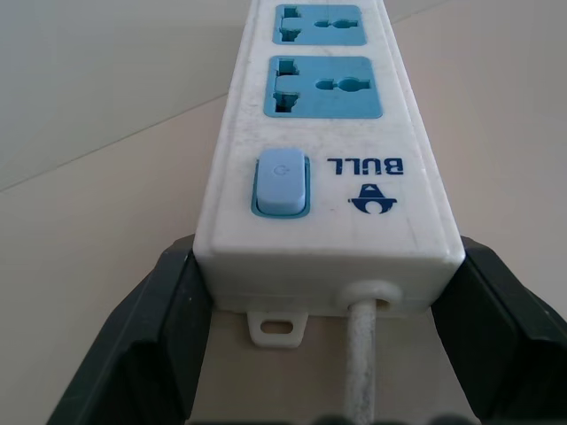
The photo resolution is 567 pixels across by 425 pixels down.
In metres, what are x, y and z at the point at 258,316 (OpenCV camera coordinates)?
(-0.006, 0.026, 0.088)

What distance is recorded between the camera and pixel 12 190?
139 mm

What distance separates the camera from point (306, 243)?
0.227 ft

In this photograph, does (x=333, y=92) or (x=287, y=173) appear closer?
(x=287, y=173)

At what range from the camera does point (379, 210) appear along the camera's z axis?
0.244ft

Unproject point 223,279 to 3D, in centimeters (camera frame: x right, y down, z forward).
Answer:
(-1.3, 1.4, 7.6)

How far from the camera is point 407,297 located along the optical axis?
7.9cm

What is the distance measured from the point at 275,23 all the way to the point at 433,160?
0.082m

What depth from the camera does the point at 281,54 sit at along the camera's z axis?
114 mm

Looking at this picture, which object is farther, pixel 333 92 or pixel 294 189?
pixel 333 92

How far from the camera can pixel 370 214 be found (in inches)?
2.90

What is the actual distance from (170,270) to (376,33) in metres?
0.107

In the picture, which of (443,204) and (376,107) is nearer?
(443,204)

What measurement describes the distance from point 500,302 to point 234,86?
0.089m

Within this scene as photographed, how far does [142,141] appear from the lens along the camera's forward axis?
0.508ft

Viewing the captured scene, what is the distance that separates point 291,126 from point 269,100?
0.042 ft

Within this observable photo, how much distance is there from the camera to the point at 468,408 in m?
0.080

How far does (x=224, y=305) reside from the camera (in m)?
0.086

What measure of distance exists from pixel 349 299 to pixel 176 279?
37mm

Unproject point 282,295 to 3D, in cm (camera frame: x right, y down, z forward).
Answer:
(0.0, 1.9, 8.1)

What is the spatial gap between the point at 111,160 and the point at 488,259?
5.60 inches
